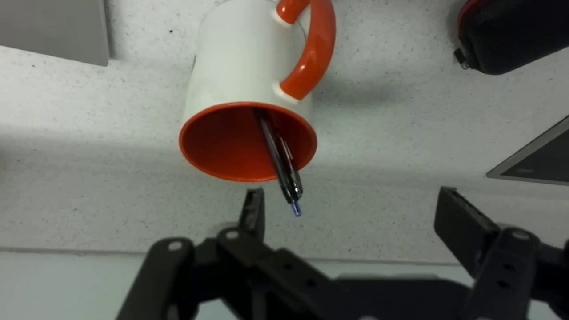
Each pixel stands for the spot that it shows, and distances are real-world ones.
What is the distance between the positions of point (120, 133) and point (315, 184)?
23.6 centimetres

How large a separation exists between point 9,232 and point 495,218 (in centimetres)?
58.5

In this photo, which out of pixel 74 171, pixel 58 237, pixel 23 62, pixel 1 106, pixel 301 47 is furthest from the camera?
pixel 74 171

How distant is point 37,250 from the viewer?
32.6 centimetres

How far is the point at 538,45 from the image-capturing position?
8.56 inches

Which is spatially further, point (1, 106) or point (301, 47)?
point (1, 106)

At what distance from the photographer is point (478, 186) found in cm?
45.3

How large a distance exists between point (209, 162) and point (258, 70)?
0.074 metres

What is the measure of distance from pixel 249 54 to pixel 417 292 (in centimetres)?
14.6

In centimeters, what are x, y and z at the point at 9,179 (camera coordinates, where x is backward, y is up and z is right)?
(-35.4, -2.0, -30.1)

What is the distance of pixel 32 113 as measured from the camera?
0.310 meters

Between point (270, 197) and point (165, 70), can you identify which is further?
point (270, 197)

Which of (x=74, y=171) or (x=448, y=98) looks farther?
(x=74, y=171)

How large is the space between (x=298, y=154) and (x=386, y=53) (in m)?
0.118

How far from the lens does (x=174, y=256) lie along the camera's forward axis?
0.102 metres

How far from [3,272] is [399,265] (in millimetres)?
416

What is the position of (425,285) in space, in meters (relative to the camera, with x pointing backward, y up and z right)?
(-0.093, -0.035, 0.040)

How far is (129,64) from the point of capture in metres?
0.264

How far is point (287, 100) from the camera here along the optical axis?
17.3 cm

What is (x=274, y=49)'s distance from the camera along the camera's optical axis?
0.192 metres

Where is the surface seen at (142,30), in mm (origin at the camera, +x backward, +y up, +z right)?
(-239, 96, -105)

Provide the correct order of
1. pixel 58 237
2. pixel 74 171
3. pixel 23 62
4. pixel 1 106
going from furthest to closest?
pixel 74 171 > pixel 58 237 > pixel 1 106 > pixel 23 62

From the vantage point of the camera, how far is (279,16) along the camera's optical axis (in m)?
0.214
